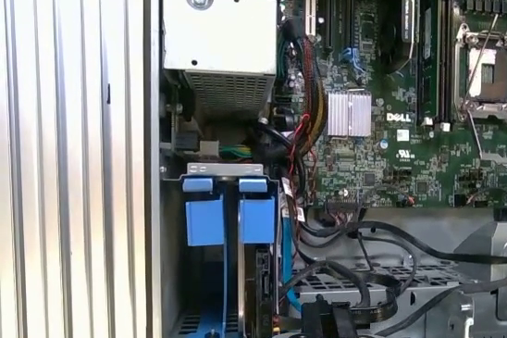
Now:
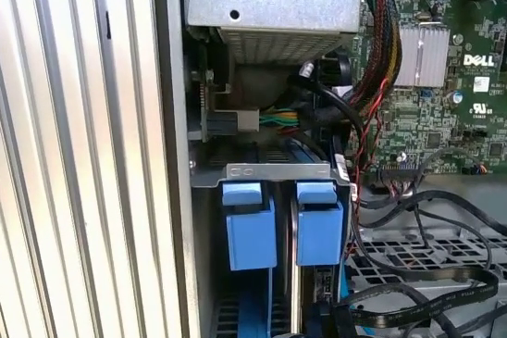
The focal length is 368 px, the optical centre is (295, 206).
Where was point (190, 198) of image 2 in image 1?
[159, 183]
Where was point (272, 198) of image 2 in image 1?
[222, 193]
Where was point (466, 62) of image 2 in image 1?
[389, 118]
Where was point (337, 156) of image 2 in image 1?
[283, 178]
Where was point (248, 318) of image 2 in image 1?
[209, 318]
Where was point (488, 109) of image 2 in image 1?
[411, 154]
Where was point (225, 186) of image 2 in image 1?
[185, 180]
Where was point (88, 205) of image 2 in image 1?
[76, 235]
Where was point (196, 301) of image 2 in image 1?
[160, 263]
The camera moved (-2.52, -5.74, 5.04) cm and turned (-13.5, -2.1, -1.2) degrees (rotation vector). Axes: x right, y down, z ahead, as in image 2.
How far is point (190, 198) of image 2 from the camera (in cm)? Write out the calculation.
Same point in image 1: (159, 183)
Lens distortion: small
With the camera's turn undone = (159, 183) rotated by (13.5, 2.1, 1.2) degrees = (170, 91)
Parallax in y = 91 - 198 = -107 px
Pixels from centre = 91 - 206 = -115 px
Depth = (focal length * move down - pixels from centre * move ahead) / parallax = (368 * (-5.74) - (-115) * 5.04) / (-107) = (-2112.32 - (-579.6)) / (-107) = -1532.72 / (-107) = 14.3 cm
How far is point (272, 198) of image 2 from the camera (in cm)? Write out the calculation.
Same point in image 1: (222, 193)
Lens distortion: small
With the camera's turn undone = (222, 193) rotated by (13.5, 2.1, 1.2) degrees = (235, 103)
Parallax in y = 103 - 198 = -95 px
Pixels from centre = 103 - 206 = -103 px
Depth = (focal length * move down - pixels from centre * move ahead) / parallax = (368 * (-5.74) - (-103) * 5.04) / (-95) = (-2112.32 - (-519.12)) / (-95) = -1593.2 / (-95) = 16.8 cm
